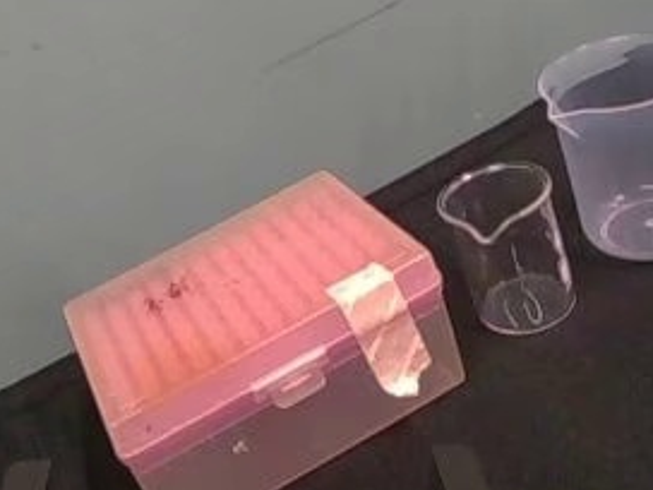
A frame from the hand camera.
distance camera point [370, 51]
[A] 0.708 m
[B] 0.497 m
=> [A]
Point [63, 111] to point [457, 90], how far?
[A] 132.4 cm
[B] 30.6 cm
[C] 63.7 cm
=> [B]
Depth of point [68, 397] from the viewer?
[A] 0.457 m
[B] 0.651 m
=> [A]
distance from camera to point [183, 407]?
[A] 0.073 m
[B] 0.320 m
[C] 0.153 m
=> [B]
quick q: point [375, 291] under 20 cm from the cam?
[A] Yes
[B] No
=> [B]
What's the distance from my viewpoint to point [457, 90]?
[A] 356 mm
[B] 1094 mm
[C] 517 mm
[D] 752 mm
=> [D]
